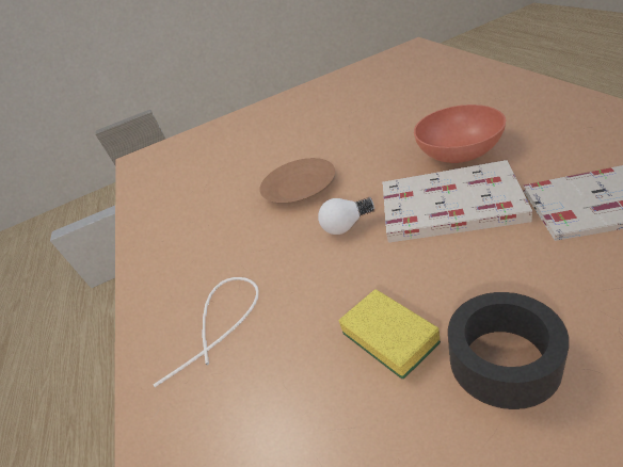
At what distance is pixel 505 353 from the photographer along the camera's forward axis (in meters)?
0.446

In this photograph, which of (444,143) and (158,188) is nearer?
(444,143)

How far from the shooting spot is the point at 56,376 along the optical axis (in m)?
1.934

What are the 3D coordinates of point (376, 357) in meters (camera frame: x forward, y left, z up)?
(0.478, -0.074, -0.141)

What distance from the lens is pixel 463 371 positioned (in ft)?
1.334

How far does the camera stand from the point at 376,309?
1.653ft

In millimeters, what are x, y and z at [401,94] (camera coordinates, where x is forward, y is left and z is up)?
(1020, -212, 324)

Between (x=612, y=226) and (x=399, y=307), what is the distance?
293 millimetres

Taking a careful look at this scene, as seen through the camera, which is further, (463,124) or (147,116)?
(147,116)

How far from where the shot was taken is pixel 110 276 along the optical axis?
2.401 m

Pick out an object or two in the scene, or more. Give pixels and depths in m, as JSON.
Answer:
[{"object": "bowl", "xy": [460, 132], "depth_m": 0.796}, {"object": "book", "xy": [454, 202], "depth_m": 0.633}, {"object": "bulb", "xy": [342, 213], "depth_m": 0.640}]

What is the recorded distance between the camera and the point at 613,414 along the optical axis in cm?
37.3

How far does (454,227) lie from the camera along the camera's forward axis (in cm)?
60.4

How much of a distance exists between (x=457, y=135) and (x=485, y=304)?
0.442 metres

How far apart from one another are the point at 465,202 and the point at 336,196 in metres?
0.226

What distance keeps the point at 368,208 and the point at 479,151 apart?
0.207 m

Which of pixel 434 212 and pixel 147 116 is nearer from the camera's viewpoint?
pixel 434 212

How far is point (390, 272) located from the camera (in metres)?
0.583
